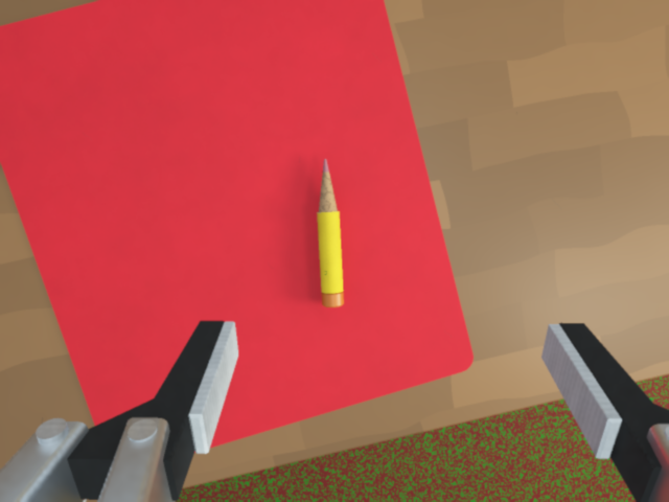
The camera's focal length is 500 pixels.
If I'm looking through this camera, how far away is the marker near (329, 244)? 0.331 m
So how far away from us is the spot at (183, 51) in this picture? 0.326 m
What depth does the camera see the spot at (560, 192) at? 0.355 m
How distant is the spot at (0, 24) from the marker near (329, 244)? 0.251 m
